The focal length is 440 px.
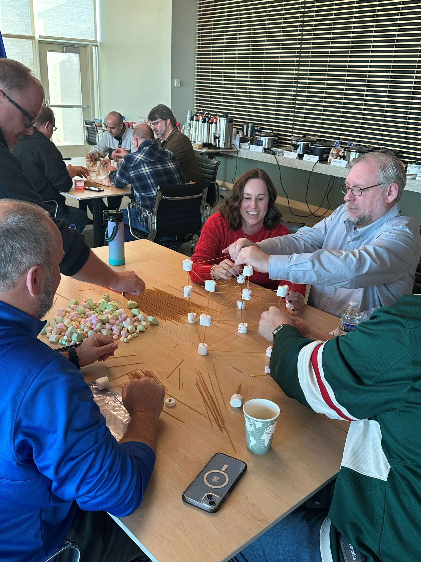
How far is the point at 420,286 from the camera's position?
232 cm

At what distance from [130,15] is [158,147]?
630 cm

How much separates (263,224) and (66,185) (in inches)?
87.0

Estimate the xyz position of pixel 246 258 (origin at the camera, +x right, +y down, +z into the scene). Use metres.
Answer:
(0.16, -0.10, 1.93)

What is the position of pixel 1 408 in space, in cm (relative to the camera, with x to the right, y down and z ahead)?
(-41, 25, 87)

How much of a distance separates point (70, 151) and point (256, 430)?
10.6 metres

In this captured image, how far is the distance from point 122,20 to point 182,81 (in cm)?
231

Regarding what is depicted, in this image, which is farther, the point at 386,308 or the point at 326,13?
the point at 326,13

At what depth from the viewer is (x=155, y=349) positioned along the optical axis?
1672 mm

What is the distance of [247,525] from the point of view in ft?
3.25

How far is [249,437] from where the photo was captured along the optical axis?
1178 mm

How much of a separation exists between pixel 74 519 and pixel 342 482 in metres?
0.75

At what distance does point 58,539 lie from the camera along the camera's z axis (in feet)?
3.72

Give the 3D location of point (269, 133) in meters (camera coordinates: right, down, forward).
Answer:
(0.93, -2.32, 6.96)

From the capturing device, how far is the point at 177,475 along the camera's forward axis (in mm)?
1114

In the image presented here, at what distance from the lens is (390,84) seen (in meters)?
5.50

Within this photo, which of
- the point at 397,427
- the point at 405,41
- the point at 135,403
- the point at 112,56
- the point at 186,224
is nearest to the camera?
the point at 397,427

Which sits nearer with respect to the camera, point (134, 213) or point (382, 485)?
point (382, 485)

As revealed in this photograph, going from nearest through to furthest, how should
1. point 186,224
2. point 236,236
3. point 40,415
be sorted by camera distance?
point 40,415, point 236,236, point 186,224

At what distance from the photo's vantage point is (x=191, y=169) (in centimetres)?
519

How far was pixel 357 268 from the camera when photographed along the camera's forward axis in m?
1.86

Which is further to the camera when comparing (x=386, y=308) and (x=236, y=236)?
(x=236, y=236)

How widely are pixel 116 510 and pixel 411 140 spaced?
18.5 feet
